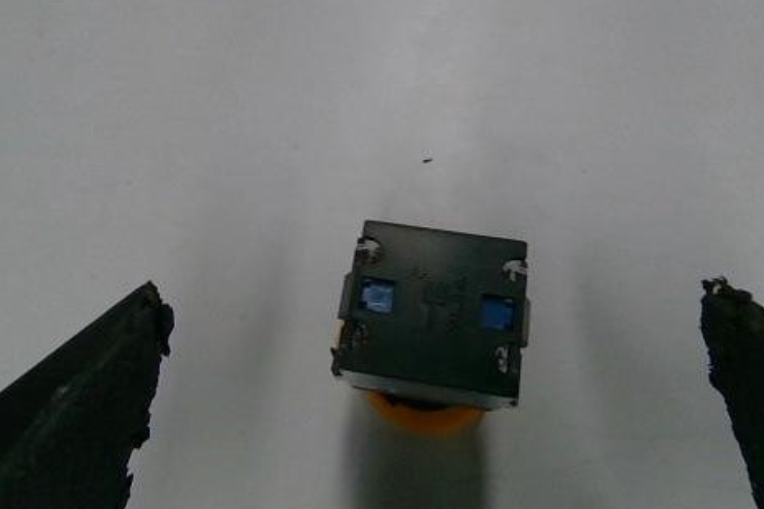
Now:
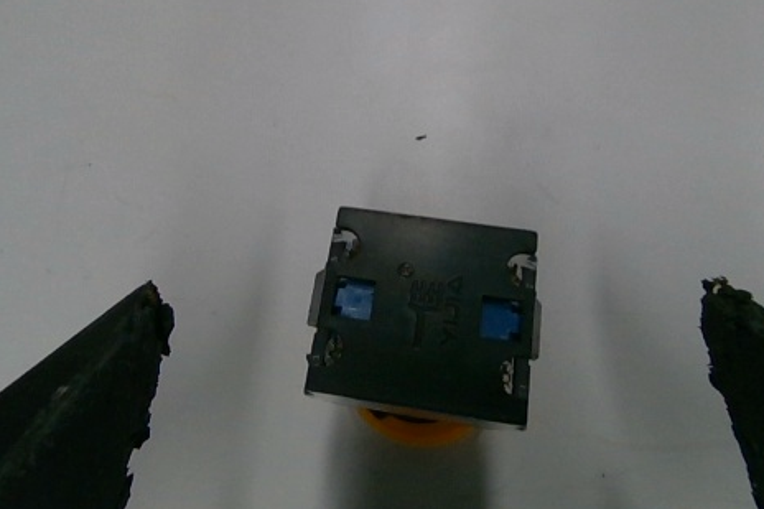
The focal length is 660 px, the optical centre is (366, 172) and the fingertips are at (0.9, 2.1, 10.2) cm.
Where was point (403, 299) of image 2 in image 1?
[417, 296]
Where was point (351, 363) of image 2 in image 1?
[375, 348]
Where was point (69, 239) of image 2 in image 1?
[111, 249]
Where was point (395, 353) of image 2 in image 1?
[411, 339]
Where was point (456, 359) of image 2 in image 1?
[461, 345]
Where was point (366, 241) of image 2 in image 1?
[386, 248]
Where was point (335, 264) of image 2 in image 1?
[360, 267]
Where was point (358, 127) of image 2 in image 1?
[371, 151]
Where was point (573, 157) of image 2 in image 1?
[562, 178]
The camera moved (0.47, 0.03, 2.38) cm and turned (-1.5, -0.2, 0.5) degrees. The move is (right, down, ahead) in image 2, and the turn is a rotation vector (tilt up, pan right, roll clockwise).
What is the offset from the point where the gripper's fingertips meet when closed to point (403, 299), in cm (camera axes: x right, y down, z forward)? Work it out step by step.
Same point in image 1: (417, 296)
Lens distortion: small
Without the rotation = (417, 296) rotated by (1.5, 0.2, -0.5) degrees = (420, 278)
Disparity in y = 278 - 299 = -21 px
Pixels from centre = 278 - 172 = 106 px
Depth = (focal length · move down - pixels from centre · move ahead) / disparity = (660 · 0.03 - 106 · 2.38) / (-21) = (19.8 - 252.28) / (-21) = -232.48 / (-21) = 11.1 cm
Right of the camera = (x - centre x) · depth / focal length = (403 - 366) · 11.1 / 660 = 0.6 cm
Down from the camera = (y - centre y) · depth / focal length = (299 - 172) · 11.1 / 660 = 2.1 cm
Offset = (right, down, depth) - fingertips = (0.6, 2.1, 11.1) - (0.9, 2.1, 10.2) = (-0.3, 0.0, 0.9) cm
Would closing now pinch that exact spot? maybe
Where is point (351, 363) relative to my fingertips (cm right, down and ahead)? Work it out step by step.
Same point in image 1: (375, 348)
Lens distortion: small
Without the rotation = (375, 348) rotated by (1.5, 0.2, -0.5) degrees = (379, 330)
Disparity in y = 330 - 363 = -33 px
Pixels from centre = 330 - 172 = 158 px
Depth = (focal length · move down - pixels from centre · move ahead) / disparity = (660 · 0.03 - 158 · 2.38) / (-33) = (19.8 - 376.04) / (-33) = -356.24 / (-33) = 10.8 cm
Right of the camera = (x - centre x) · depth / focal length = (351 - 366) · 10.8 / 660 = -0.2 cm
Down from the camera = (y - centre y) · depth / focal length = (363 - 172) · 10.8 / 660 = 3.1 cm
Offset = (right, down, depth) - fingertips = (-0.2, 3.1, 10.8) - (0.9, 2.1, 10.2) = (-1.1, 1.0, 0.6) cm
Would closing now pinch that exact spot? maybe
